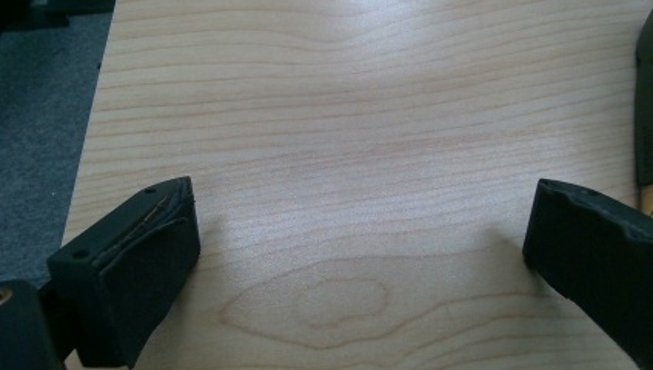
viewer distance to the surface at 359,242: 4 inches
the surface at 384,162 camera depth: 4 inches
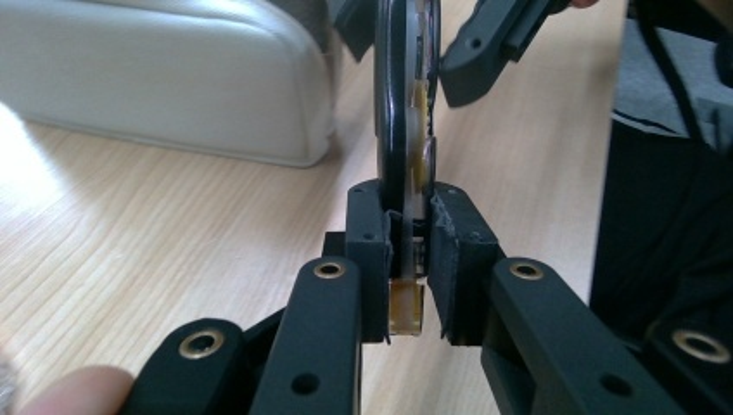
viewer distance to the surface at 535,89: 10 inches
the surface at 94,246 camera depth: 7 inches
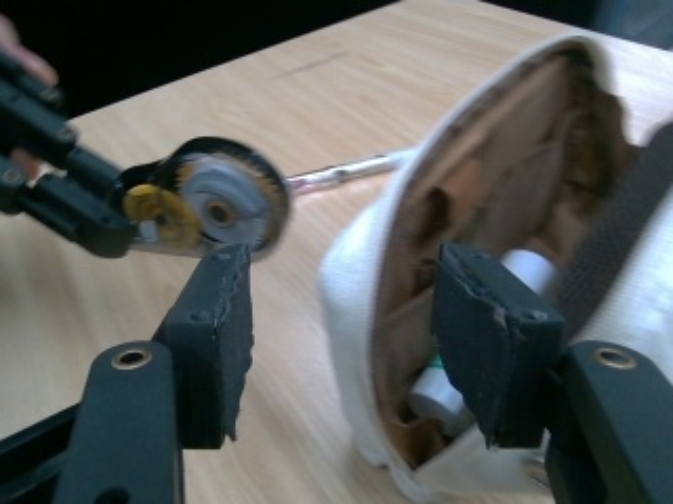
viewer distance to the surface at 581,72: 9 inches
the surface at 85,156 camera depth: 7 inches
